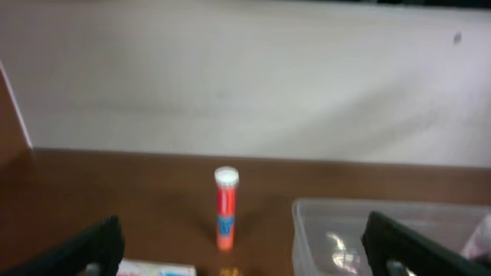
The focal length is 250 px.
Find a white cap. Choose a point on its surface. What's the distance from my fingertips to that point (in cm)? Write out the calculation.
Where the fingertips would meet: pixel (243, 226), depth ~ 9.5 cm
White cap: pixel (225, 172), depth ~ 35.4 cm
Ahead = object depth - fingertip depth = 35.4 - 9.5 = 25.9 cm
Right of the fingertips ~ -2.8 cm
Down from the fingertips ~ 1.5 cm
Total distance = sqrt(ahead**2 + right**2 + down**2) = sqrt(25.9**2 + (-2.8)**2 + 1.5**2) = 26.1 cm
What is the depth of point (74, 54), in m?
0.57
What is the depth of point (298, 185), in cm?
57.1
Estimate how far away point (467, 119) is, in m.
0.65
